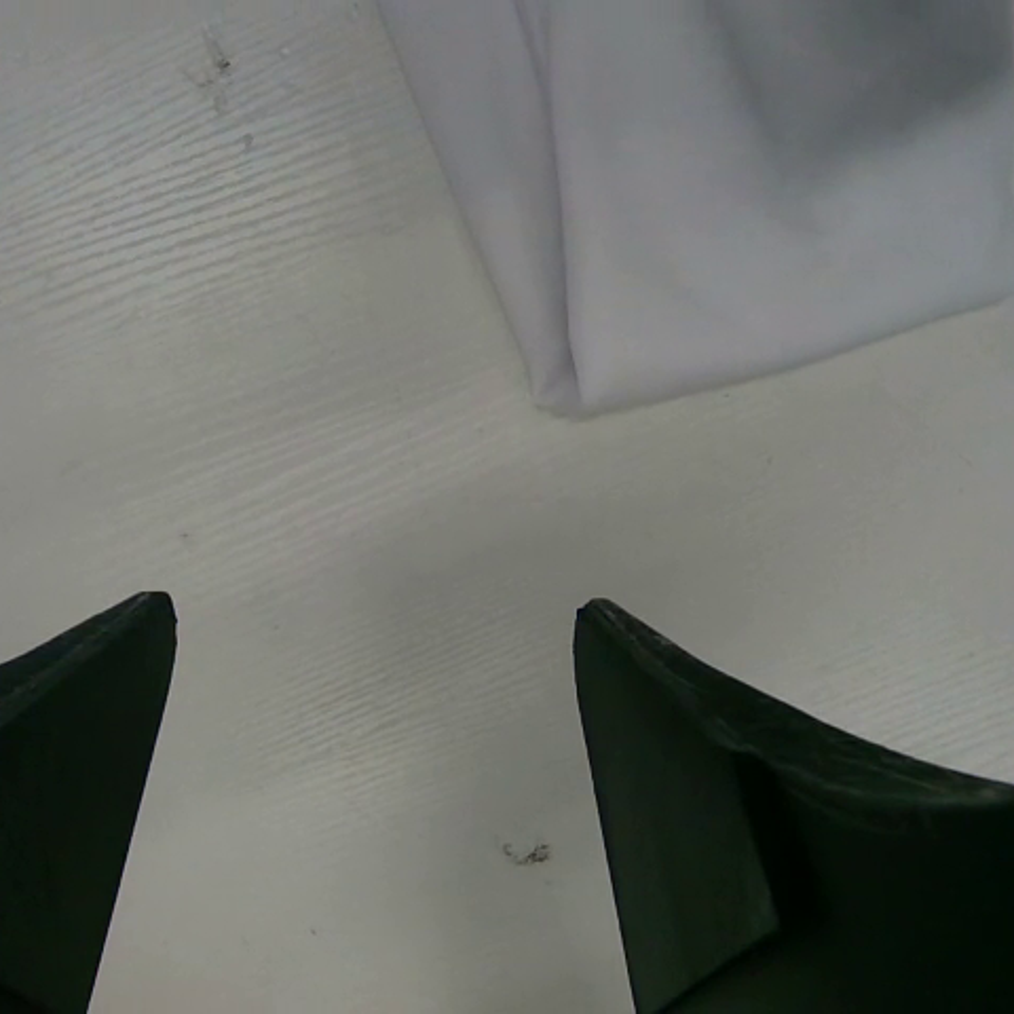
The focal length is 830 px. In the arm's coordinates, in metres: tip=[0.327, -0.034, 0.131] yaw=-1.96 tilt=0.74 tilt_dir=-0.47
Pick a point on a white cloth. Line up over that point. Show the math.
White cloth: at (715, 191)
Where the gripper would land: (356, 521)
Error right in the image: about 0.108 m
Error up in the image: about 0.103 m
Image right, in the arm's axes = (cos(yaw), sin(yaw)) = (cos(-1.96), sin(-1.96)) = (-0.379, -0.925)
Image up, in the arm's axes = (-sin(yaw), cos(yaw)) = (0.925, -0.379)
Move = error right * image right + error up * image up = 0.108 * (-0.379, -0.925) + 0.103 * (0.925, -0.379) = (0.054, -0.139) m
Target = tip + move = (0.327, -0.034) + (0.054, -0.139) = (0.381, -0.173) m
Length of the move = sqrt(0.054^2 + (-0.139)^2) = 0.149 m
Lined up before moving (within 0.02 m)? 0.149 >= 0.02, so no
